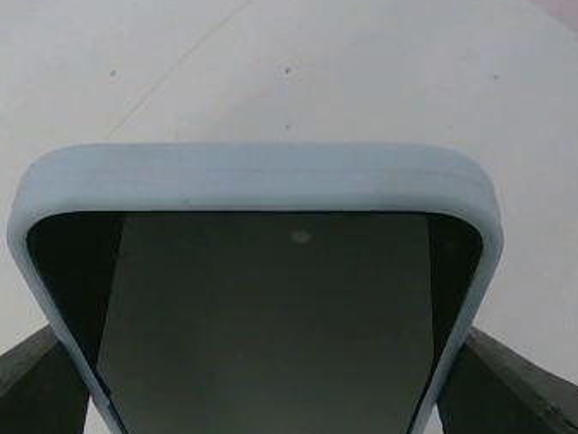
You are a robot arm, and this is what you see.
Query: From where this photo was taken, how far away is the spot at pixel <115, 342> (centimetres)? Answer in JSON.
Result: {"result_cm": 12.3}
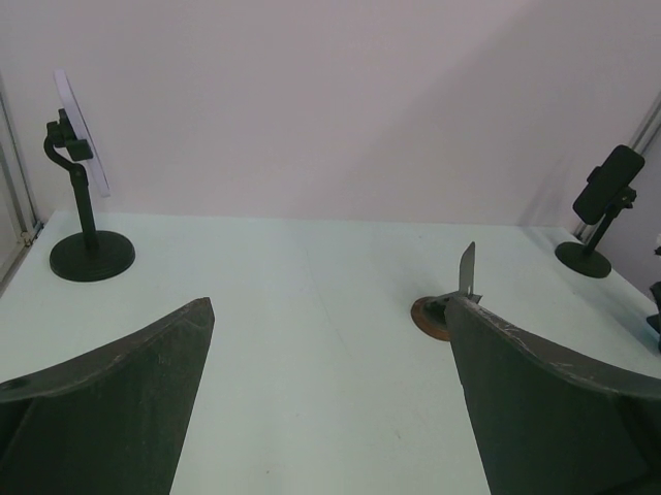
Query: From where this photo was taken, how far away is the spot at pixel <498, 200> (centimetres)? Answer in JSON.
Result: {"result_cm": 89.6}
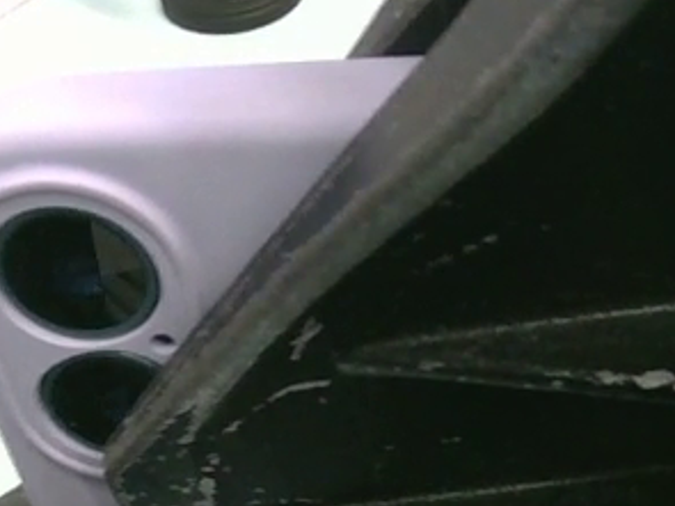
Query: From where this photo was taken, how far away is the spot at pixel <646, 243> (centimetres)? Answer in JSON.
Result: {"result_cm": 7.0}
